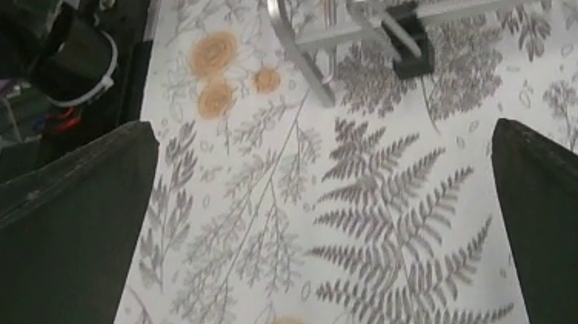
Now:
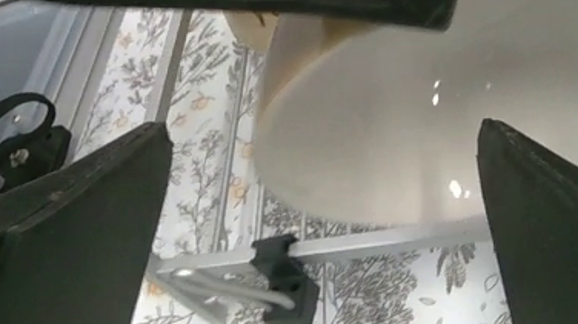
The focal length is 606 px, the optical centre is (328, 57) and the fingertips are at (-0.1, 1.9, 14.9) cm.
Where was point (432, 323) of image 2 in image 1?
[519, 84]
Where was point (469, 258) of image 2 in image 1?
[546, 35]
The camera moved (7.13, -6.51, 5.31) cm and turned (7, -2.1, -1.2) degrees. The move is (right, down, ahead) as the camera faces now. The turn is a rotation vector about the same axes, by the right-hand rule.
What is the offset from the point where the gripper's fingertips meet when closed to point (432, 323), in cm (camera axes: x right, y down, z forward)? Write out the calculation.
In image 1: (519, 84)
Lens distortion: small
With the camera's turn undone = (519, 84) rotated by (-7, 2.1, 1.2) degrees = (545, 164)
Shift in y = 164 - 323 = -159 px
Pixels from centre = 164 - 57 = 107 px
Depth = (focal length * move down - pixels from centre * move ahead) / shift = (606 * (-6.51) - 107 * 5.31) / (-159) = (-3945.06 - 568.17) / (-159) = -4513.23 / (-159) = 28.4 cm
Right of the camera = (x - centre x) * depth / focal length = (432 - 328) * 28.4 / 606 = 4.9 cm
Down from the camera = (y - centre y) * depth / focal length = (323 - 57) * 28.4 / 606 = 12.5 cm
From the fingertips = (right, down, depth) - fingertips = (4.9, 12.5, 28.4) - (-0.1, 1.9, 14.9) = (5.0, 10.6, 13.5) cm
Would the fingertips close on that exact spot? no
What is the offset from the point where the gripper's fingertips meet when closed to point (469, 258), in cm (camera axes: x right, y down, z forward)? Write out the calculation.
In image 1: (546, 35)
Lens distortion: small
With the camera's turn undone = (546, 35) rotated by (-7, 2.1, 1.2) degrees = (572, 114)
Shift in y = 114 - 258 = -144 px
Pixels from centre = 114 - 57 = 57 px
Depth = (focal length * move down - pixels from centre * move ahead) / shift = (606 * (-6.51) - 57 * 5.31) / (-144) = (-3945.06 - 302.67) / (-144) = -4247.73 / (-144) = 29.5 cm
Right of the camera = (x - centre x) * depth / focal length = (469 - 328) * 29.5 / 606 = 6.9 cm
Down from the camera = (y - centre y) * depth / focal length = (258 - 57) * 29.5 / 606 = 9.8 cm
From the fingertips = (right, down, depth) - fingertips = (6.9, 9.8, 29.5) - (-0.1, 1.9, 14.9) = (7.0, 7.9, 14.6) cm
Would the fingertips close on that exact spot? no
